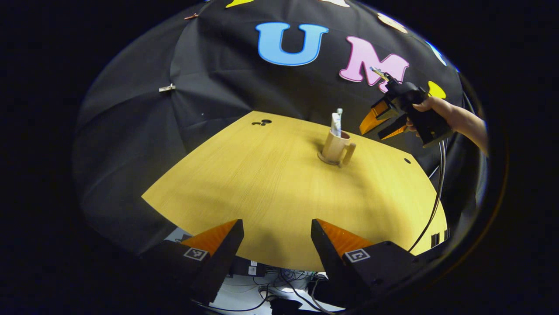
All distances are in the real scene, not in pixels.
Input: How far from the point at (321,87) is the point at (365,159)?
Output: Best guess: 43 cm.
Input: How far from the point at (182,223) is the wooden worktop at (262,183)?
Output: Best guess: 22 cm.
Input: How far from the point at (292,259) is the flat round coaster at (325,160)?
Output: Best guess: 36 cm.
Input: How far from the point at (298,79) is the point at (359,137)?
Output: Best guess: 48 cm.
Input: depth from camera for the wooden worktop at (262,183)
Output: Roughly 34 cm from the viewpoint.
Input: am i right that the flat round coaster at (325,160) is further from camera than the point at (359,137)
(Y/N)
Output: N
